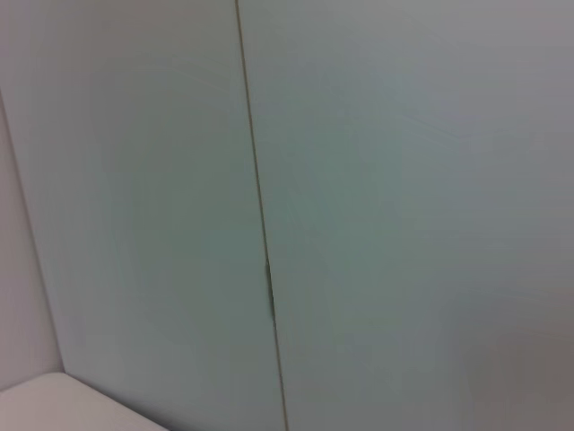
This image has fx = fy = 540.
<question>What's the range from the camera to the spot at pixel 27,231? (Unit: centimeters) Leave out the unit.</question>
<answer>70.2</answer>
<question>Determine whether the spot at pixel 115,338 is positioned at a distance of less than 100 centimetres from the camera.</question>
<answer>yes</answer>
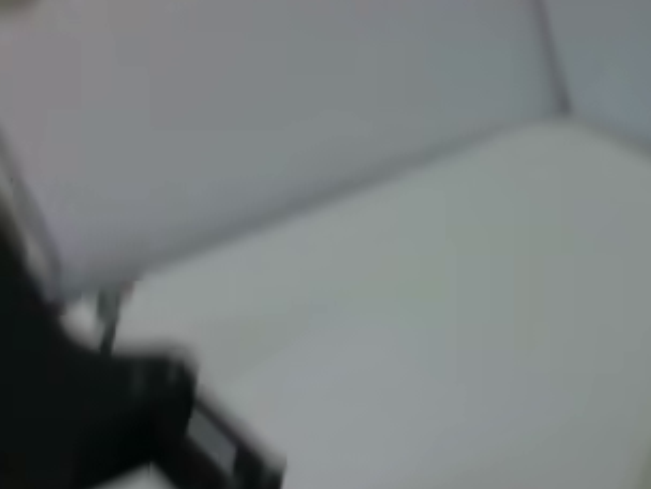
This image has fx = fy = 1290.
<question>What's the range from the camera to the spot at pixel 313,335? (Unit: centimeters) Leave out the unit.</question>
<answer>70.8</answer>
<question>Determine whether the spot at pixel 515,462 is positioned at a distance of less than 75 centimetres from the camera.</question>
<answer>yes</answer>
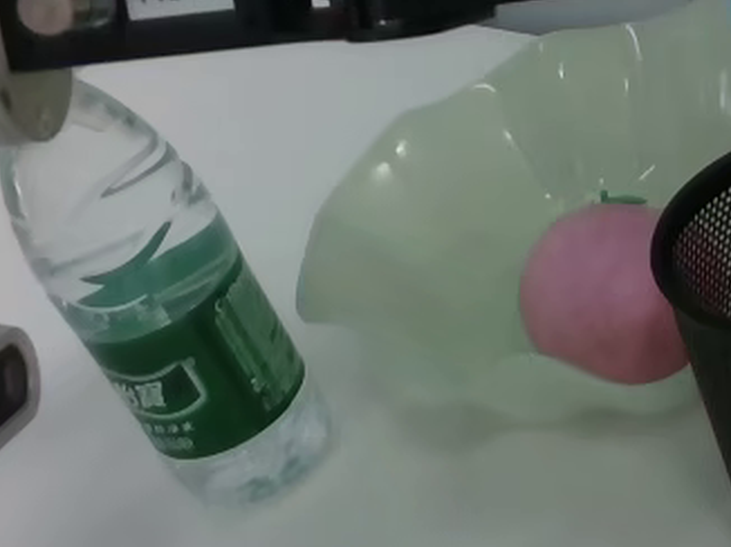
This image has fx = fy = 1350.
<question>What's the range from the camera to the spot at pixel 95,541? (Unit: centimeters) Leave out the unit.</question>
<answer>49.5</answer>
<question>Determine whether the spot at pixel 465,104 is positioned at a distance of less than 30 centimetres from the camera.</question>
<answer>no</answer>
